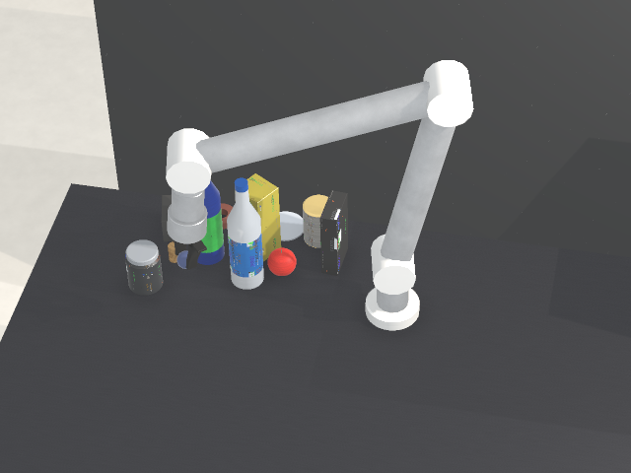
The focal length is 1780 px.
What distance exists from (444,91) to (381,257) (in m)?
0.508

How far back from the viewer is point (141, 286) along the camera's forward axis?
404.8 centimetres

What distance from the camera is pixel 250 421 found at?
3807 millimetres

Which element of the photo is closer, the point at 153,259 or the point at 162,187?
the point at 153,259

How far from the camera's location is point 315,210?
4107 millimetres

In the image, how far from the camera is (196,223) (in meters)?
3.764

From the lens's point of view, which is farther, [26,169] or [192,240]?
[26,169]

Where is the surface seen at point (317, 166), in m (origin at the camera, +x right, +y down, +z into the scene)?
(0.006, -0.183, 4.601)

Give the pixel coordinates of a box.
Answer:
(334, 233)

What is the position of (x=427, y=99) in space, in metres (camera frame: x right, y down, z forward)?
(0.223, -0.275, 3.547)

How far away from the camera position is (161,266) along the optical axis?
4059 mm

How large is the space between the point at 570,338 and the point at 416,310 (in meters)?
0.347

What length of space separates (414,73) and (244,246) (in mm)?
669

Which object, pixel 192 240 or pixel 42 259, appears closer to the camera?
pixel 192 240

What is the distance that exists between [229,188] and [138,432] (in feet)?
3.583

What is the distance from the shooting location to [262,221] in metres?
4.057

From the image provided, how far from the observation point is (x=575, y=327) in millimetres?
3980

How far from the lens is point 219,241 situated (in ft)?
13.482
